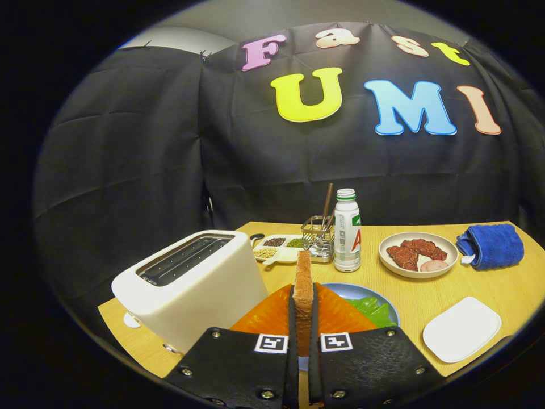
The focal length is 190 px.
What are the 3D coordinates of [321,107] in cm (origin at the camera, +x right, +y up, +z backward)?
(16.9, 43.6, -61.5)

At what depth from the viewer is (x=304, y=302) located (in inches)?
4.15

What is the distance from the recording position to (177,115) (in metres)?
0.744

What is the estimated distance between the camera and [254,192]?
32.43 inches

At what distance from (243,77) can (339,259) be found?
0.987 meters

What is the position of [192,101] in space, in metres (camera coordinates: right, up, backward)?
(-0.463, 0.629, -0.793)

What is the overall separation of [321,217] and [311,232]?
0.206ft

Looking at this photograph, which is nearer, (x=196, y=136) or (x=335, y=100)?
(x=335, y=100)

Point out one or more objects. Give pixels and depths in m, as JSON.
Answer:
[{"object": "blue plate", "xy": [359, 292], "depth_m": 0.271}]

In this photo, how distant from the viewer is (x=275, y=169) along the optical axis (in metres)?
0.752

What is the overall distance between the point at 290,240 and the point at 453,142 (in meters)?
0.754

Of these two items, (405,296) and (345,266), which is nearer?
(405,296)

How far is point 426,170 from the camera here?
0.496 metres

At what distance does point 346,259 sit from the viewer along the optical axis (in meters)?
0.369

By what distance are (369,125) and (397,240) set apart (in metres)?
0.476

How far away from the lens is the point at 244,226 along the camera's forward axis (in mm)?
802

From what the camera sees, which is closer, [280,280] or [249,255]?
[249,255]

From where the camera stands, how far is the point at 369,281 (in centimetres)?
32.4
